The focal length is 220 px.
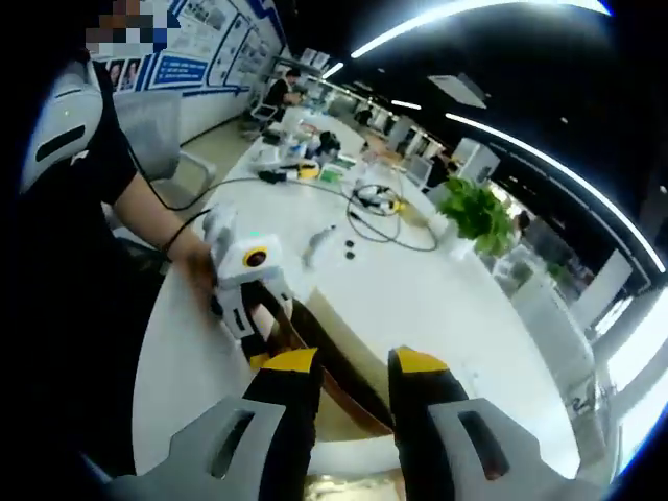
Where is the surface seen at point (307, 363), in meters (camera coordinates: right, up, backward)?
(-0.020, -0.052, -0.091)

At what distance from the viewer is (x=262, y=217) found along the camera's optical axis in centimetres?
46.8

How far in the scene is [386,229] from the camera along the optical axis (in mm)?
729

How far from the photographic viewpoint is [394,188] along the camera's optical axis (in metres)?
1.191

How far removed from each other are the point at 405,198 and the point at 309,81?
5.223m

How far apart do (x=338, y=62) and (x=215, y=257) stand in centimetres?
623.0

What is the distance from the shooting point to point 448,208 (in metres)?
0.756

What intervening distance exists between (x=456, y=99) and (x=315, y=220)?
14.320ft

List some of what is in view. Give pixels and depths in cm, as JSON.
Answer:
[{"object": "green plant", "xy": [475, 214], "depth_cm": 70.1}, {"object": "counter", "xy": [418, 282], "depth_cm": 56.9}]

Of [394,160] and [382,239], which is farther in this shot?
[394,160]

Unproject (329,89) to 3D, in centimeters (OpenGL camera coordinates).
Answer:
(-59.2, 419.4, -465.2)

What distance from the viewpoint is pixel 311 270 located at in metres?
0.418

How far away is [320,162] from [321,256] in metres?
0.495

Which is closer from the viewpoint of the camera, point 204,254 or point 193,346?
point 193,346

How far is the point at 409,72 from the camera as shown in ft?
11.087

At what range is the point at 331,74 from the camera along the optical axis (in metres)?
4.430

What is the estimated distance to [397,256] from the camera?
24.52 inches

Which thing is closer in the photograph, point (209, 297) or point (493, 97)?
point (209, 297)
